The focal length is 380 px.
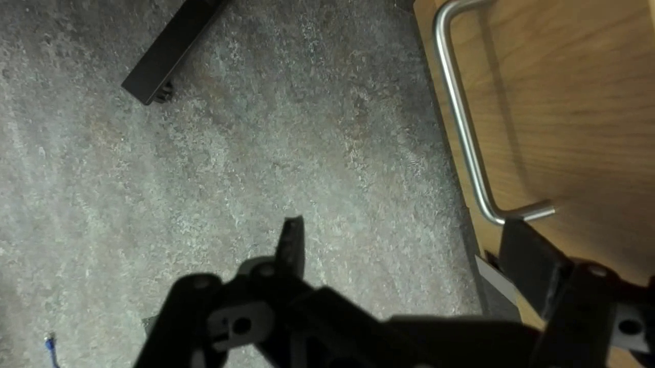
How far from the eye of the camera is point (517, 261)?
0.147 metres

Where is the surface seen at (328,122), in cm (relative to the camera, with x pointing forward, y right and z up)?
(92.8, -0.1, 15.2)

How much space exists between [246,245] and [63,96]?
0.582 m

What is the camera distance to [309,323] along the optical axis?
8.9cm

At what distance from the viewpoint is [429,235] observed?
3.146 ft

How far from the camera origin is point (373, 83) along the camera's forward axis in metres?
0.914

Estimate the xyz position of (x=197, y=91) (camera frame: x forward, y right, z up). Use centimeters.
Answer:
(92.4, -32.4, 22.8)

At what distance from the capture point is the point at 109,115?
36.73 inches

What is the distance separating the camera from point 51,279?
987 mm

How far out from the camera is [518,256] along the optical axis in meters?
0.146

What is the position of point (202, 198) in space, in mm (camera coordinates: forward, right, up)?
(955, -322, -35)

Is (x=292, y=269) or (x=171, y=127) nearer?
(x=292, y=269)

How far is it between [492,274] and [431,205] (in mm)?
221

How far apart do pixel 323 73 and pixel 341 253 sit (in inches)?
17.92

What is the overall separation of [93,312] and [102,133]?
18.60 inches

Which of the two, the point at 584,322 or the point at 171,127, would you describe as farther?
the point at 171,127

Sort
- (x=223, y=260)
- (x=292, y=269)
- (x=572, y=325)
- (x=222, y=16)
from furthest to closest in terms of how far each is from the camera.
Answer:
(x=223, y=260) → (x=222, y=16) → (x=292, y=269) → (x=572, y=325)

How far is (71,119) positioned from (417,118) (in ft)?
2.813

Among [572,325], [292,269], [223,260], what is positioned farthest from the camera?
[223,260]

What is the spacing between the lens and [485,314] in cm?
98.0

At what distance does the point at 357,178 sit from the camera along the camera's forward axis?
94.4 cm
